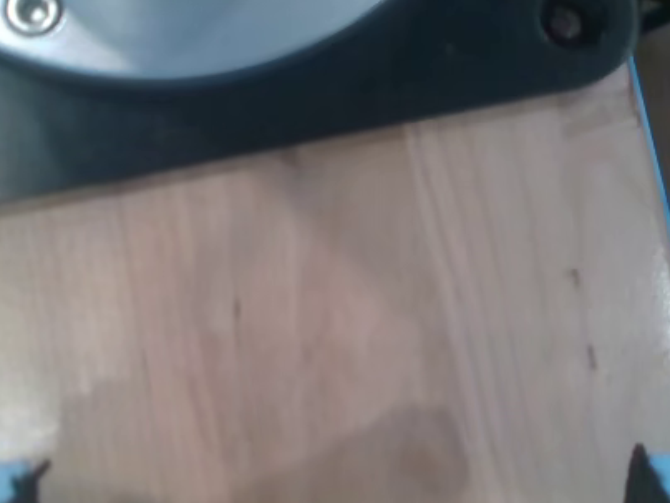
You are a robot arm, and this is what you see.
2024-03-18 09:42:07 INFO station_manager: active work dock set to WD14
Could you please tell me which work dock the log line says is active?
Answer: The active work dock is WD14.
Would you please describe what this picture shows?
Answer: A close, slightly blurry view looks down on a pale wooden surface with a dark piece of equipment with a rounded grey section across the top, and small black and blue tips showing at the bottom corners.
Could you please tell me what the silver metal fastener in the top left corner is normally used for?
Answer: It is normally used to hold parts firmly together.
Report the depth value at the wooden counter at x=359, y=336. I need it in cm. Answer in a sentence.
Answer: That's 17.5 centimeters.
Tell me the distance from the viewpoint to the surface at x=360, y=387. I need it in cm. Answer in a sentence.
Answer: The camera is 17.4 centimeters from the surface at x=360, y=387.
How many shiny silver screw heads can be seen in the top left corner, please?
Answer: Just one.
